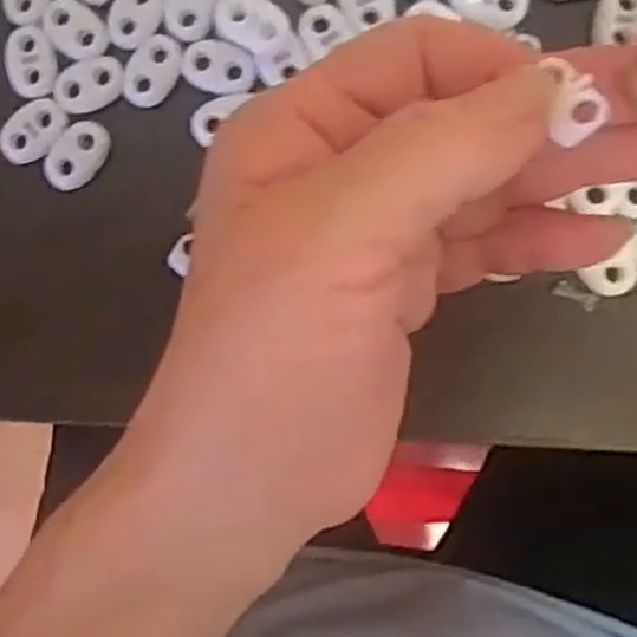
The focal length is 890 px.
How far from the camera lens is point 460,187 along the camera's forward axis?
0.173 metres

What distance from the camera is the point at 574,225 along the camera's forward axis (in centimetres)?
21.7

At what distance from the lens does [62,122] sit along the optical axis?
0.262 metres

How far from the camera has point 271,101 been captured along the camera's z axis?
0.184 metres

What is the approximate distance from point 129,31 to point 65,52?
0.069 feet

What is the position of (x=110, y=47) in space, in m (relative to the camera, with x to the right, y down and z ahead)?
(-0.064, -0.084, 0.262)

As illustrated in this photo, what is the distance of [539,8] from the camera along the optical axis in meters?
0.268

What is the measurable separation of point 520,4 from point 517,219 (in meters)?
0.082

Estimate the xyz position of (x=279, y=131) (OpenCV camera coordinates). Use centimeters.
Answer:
(-0.8, -3.9, 18.0)

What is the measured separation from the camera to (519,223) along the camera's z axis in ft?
0.717

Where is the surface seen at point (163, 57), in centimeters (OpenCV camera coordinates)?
(-4.7, -8.0, 26.2)

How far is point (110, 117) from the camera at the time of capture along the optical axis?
0.264m

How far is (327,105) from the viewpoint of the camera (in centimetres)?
18.2

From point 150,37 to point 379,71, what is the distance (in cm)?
10.5

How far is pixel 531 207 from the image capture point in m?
0.218
